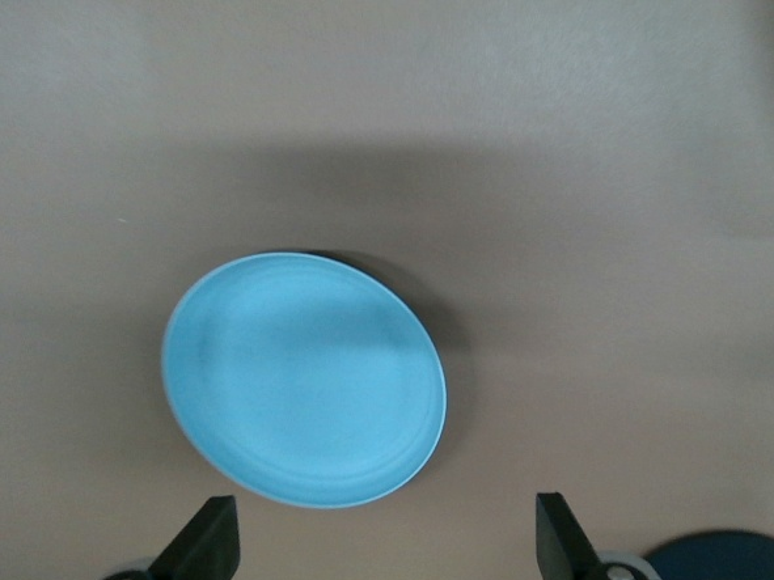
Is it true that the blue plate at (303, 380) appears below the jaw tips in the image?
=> Nope.
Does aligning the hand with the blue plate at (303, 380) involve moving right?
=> nope
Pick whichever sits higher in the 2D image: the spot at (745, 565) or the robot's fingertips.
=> In the 2D image, the robot's fingertips appear higher than the spot at (745, 565).
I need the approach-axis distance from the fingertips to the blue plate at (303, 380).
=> 21.0 cm ahead.
